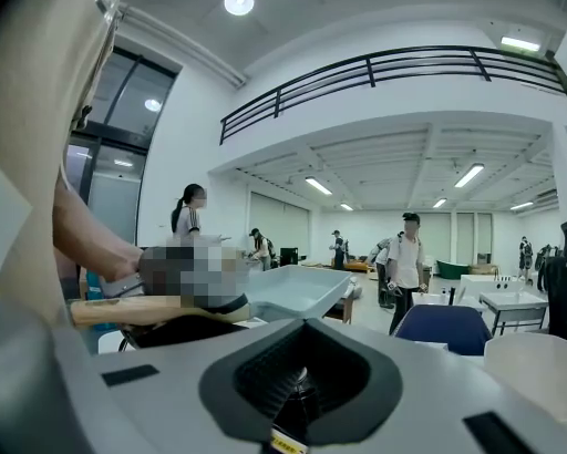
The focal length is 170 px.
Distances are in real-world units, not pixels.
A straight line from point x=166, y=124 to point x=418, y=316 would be 401.7 cm long.
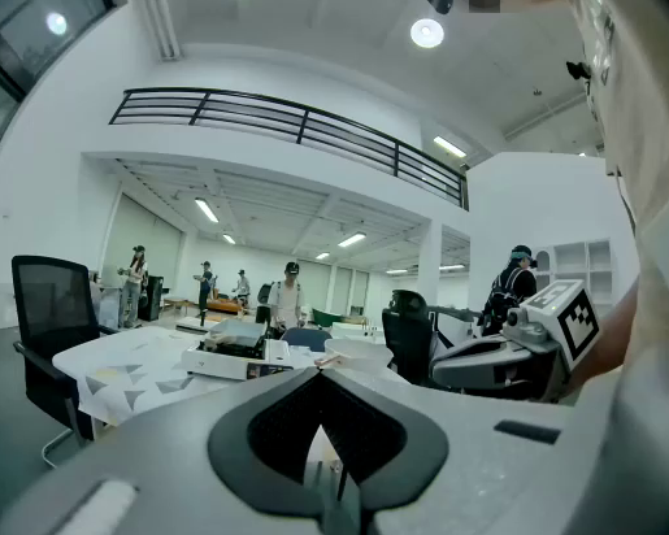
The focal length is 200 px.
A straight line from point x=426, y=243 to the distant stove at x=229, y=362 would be 302.1 cm long.
